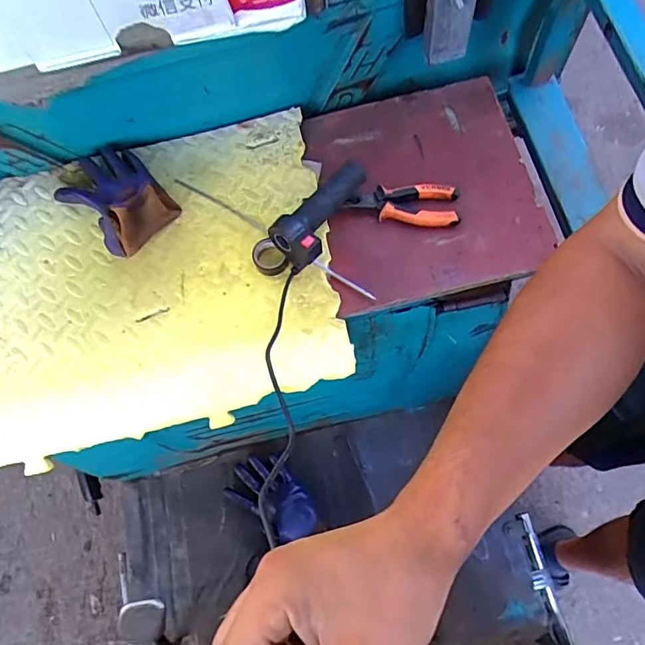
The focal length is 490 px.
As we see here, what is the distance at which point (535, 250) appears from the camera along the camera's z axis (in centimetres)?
60.9

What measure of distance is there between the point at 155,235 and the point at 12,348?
0.226 metres

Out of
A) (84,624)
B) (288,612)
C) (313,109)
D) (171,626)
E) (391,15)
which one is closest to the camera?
(288,612)

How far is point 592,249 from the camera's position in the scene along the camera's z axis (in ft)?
1.045

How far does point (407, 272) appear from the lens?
24.21 inches

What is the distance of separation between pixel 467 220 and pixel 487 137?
0.139m

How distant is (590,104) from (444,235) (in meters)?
1.375

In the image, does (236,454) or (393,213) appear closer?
(393,213)

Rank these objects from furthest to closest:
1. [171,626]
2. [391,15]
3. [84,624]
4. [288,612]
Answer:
[84,624] → [171,626] → [391,15] → [288,612]

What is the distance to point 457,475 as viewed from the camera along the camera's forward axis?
0.872 feet

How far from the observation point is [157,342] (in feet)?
1.990

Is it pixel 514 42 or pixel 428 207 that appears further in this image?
pixel 514 42

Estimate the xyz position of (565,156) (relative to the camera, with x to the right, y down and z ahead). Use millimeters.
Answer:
(322, -220, 655)

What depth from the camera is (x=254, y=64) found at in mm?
603

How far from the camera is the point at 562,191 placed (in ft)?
2.120

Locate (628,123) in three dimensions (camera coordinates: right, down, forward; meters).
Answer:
(0.986, -0.641, 1.588)

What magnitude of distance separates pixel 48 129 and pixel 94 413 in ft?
1.196

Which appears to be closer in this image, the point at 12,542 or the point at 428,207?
the point at 428,207

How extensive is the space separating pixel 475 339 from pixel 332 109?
0.391 metres

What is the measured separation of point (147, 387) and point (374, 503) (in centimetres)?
49.3

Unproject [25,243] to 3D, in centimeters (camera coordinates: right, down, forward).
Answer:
(-40.4, -10.8, 67.2)

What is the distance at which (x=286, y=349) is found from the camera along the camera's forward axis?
0.597 metres

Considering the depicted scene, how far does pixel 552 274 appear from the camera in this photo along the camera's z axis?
333mm
